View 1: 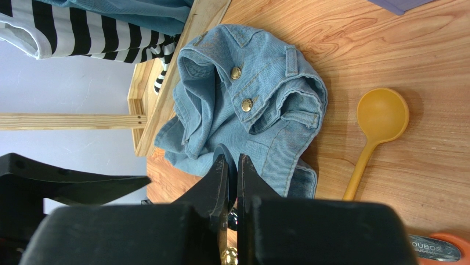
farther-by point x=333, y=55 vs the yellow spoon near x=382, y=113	0.048 metres
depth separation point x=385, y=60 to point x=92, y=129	0.521 metres
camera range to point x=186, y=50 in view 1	0.307 metres
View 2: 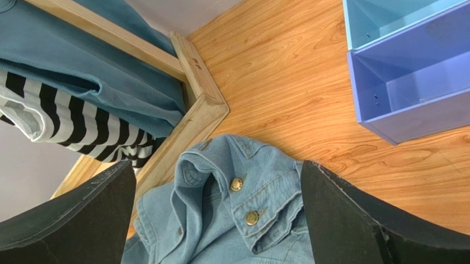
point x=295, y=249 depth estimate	0.356 metres
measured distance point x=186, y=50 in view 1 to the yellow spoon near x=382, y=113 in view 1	0.234 metres
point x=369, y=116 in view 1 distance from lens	0.198 metres
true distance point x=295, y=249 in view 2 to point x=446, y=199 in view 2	0.140 metres
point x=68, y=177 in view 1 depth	0.208 metres
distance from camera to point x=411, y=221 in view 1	0.183 metres
